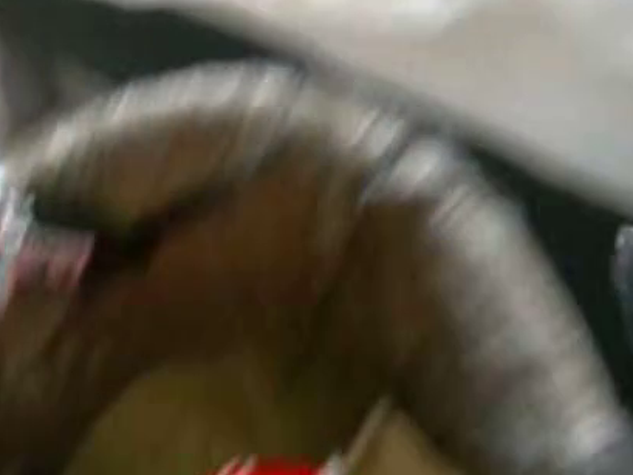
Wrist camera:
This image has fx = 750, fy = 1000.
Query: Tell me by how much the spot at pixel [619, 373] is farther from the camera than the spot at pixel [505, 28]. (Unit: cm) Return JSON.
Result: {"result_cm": 13.0}
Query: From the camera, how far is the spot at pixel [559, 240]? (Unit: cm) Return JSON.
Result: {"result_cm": 48.1}
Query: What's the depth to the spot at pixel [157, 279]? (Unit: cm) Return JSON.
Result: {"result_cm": 31.4}
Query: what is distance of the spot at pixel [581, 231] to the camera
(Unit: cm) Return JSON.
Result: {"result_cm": 46.7}
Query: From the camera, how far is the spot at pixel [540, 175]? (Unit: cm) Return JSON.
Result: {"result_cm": 46.6}
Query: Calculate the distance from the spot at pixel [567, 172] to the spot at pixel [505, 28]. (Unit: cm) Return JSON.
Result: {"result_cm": 11.5}
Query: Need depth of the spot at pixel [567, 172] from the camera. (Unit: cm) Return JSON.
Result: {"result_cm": 45.2}
